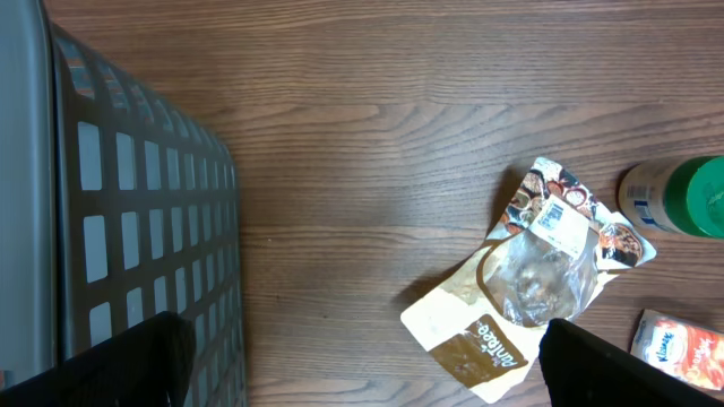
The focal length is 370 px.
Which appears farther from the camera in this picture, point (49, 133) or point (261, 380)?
point (261, 380)

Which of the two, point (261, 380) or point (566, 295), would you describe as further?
point (261, 380)

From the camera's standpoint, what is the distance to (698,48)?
1.163 ft

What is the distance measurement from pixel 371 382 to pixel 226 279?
0.626 ft

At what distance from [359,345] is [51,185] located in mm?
327

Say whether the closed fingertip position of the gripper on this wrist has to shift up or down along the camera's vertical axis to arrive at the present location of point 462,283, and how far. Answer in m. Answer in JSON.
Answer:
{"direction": "down", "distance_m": 0.039}

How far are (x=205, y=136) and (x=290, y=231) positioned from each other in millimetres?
137

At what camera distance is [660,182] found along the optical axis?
30.7 cm

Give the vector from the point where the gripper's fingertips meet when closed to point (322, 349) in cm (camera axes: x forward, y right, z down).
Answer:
(29.0, -4.2, 11.8)

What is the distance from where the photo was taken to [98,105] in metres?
0.138

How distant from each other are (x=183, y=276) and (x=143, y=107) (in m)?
0.098

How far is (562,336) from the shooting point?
8.7 cm

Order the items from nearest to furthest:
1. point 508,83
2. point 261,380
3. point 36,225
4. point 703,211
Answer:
point 36,225
point 703,211
point 508,83
point 261,380

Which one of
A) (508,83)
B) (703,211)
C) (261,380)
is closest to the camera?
(703,211)

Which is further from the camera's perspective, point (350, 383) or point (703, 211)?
point (350, 383)

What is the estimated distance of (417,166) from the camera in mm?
371

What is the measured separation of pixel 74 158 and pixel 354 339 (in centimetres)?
31.8

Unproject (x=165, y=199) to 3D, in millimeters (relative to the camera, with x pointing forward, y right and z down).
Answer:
(194, -105, -3)

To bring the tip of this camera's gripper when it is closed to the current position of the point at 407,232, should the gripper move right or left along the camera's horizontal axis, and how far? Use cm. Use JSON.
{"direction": "right", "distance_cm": 4.6}

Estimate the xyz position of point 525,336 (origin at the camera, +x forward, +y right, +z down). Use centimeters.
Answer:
(33.0, 14.6, 11.9)

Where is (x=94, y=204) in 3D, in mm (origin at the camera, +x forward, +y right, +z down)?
(131, -97, 0)

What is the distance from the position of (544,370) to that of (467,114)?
30.8 centimetres

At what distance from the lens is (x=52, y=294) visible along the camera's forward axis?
0.108 metres

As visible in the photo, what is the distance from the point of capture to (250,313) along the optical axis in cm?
38.6

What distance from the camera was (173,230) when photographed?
20.3cm

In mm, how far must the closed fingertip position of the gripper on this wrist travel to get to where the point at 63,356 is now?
94

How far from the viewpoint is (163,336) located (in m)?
0.086
